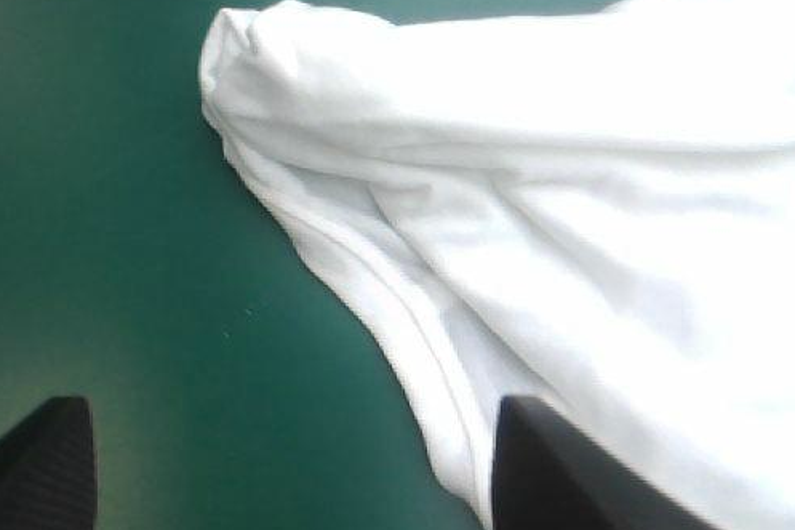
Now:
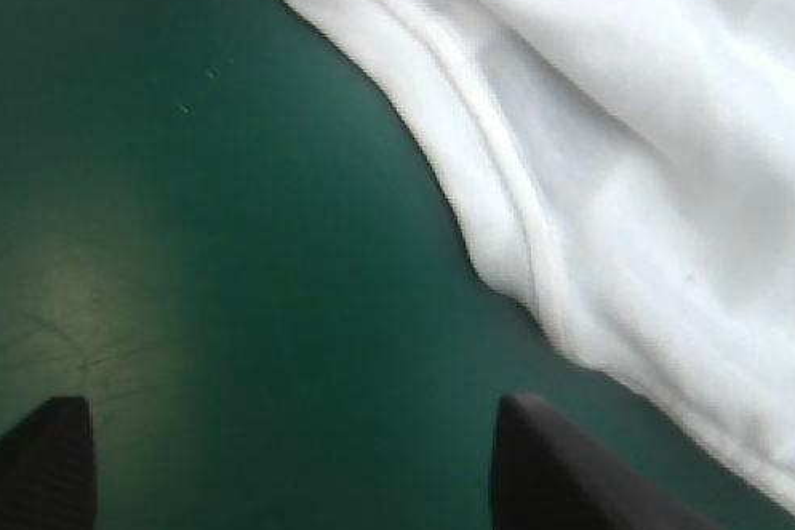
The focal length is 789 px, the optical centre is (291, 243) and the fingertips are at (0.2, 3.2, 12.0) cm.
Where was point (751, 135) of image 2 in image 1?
[625, 395]
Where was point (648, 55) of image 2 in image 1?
[557, 333]
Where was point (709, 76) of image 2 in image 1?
[597, 352]
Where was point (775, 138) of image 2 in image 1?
[641, 399]
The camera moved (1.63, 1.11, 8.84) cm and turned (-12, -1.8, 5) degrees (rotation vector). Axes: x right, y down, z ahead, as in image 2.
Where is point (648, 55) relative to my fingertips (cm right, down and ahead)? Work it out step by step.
Same point in image 1: (557, 333)
Lens distortion: small
Corrected for the turn = (557, 333) rotated by (12, 1.8, -5) degrees = (585, 142)
Disparity in y = 142 − 55 = 87 px
Pixels from centre = 142 − 243 = -101 px
Depth = (focal length × move down − pixels from centre × move ahead) / disparity = (789 × 1.11 − (-101) × 8.84) / 87 = (875.79 − (-892.84)) / 87 = 1768.63 / 87 = 20.3 cm
Right of the camera = (x − centre x) × depth / focal length = (648 − 291) × 20.3 / 789 = 9.2 cm
Down from the camera = (y − centre y) × depth / focal length = (55 − 243) × 20.3 / 789 = -4.8 cm
From the fingertips = (right, down, depth) − fingertips = (9.2, -4.8, 20.3) − (0.2, 3.2, 12.0) = (9.0, -8.0, 8.3) cm
Between the fingers? no
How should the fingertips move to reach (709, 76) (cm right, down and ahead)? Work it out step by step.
Same point in image 1: (597, 352)
Lens distortion: small
Corrected for the turn = (597, 352) rotated by (12, 1.8, -5) degrees = (626, 158)
Disparity in x = 626 − 709 = -83 px
Pixels from centre = 626 − 291 = 335 px
Depth = (focal length × move right − pixels from centre × move ahead) / disparity = (789 × 1.63 − 335 × 8.84) / (-83) = (1286.07 − 2961.4) / (-83) = -1675.33 / (-83) = 20.2 cm
Right of the camera ≈ 10.6 cm
Down from the camera ≈ -4.2 cm
From the fingertips = (right, down, depth) − fingertips = (10.6, -4.2, 20.2) − (0.2, 3.2, 12.0) = (10.4, -7.4, 8.2) cm
Between the fingers? no
